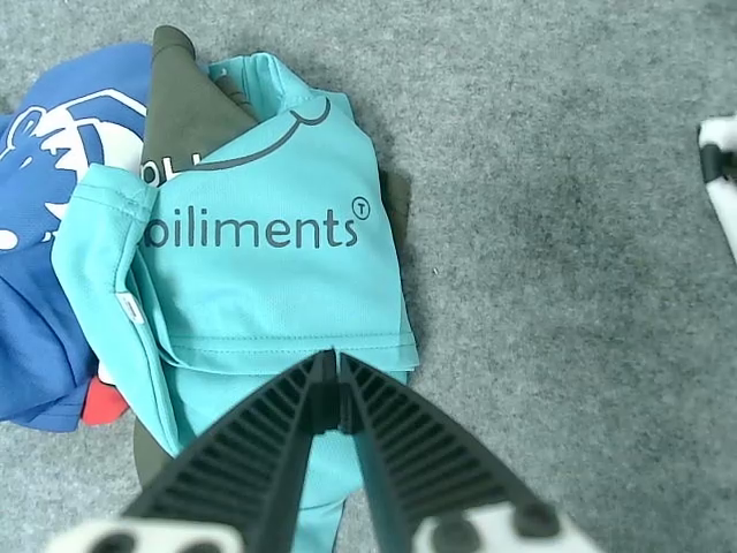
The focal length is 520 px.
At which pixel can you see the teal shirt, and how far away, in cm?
(264, 277), 24.2 cm

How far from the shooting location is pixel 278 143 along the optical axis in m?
0.242

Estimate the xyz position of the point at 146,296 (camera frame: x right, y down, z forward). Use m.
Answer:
(-0.099, 0.009, 0.236)

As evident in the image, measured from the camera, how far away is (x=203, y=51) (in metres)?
0.325

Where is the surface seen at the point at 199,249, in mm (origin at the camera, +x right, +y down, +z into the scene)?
(-77, -13, 239)

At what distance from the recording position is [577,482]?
0.274 m

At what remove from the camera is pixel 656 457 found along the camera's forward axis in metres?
0.270

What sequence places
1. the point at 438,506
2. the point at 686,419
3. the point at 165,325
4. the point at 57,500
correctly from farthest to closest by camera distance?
1. the point at 57,500
2. the point at 686,419
3. the point at 165,325
4. the point at 438,506

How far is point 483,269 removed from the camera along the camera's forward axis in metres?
0.290

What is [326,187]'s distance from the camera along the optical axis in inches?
9.83

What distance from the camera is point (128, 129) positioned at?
0.870 ft

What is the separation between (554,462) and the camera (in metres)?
0.276

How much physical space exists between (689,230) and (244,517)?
282mm

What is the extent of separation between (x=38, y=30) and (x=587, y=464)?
0.429 metres

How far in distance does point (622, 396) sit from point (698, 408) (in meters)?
0.038

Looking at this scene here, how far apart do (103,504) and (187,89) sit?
241 mm

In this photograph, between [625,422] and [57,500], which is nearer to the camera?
[625,422]

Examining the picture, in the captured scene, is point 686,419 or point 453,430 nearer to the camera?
point 453,430
